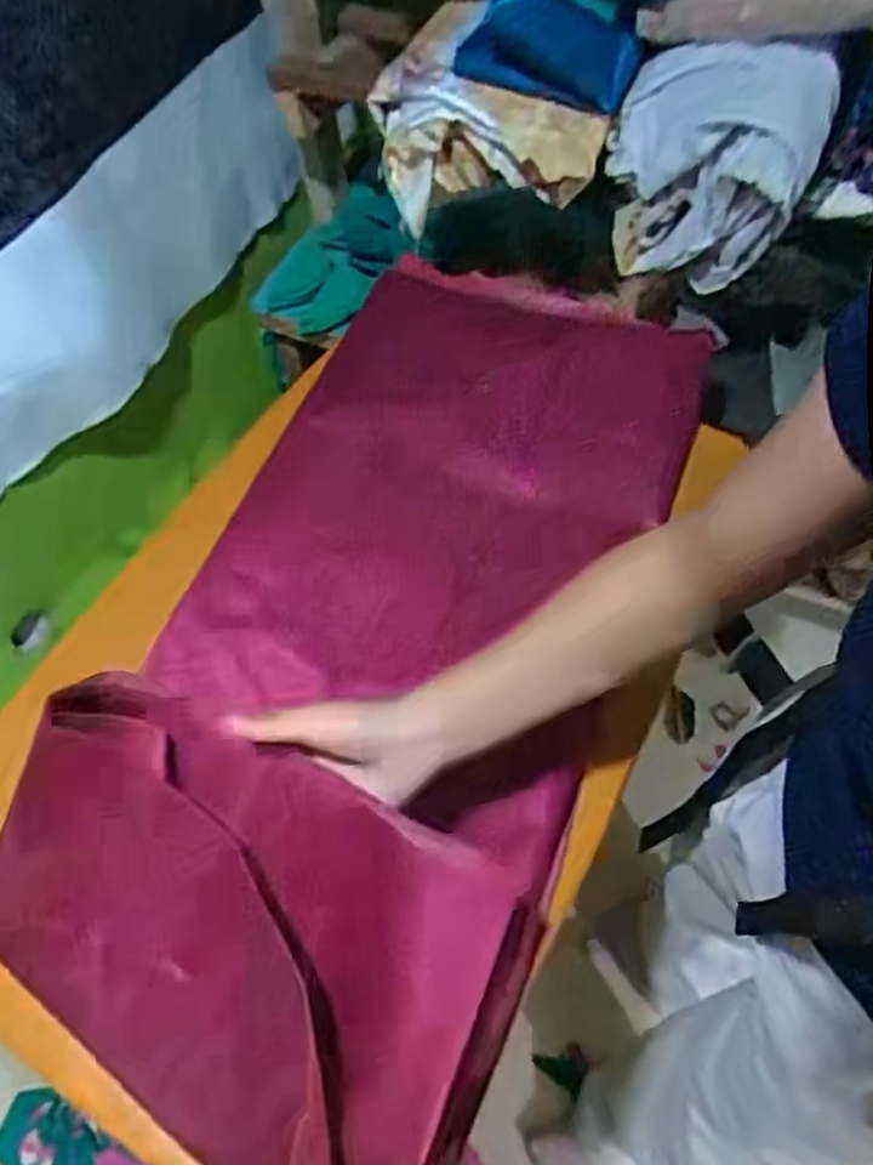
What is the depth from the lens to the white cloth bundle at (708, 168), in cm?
73.0
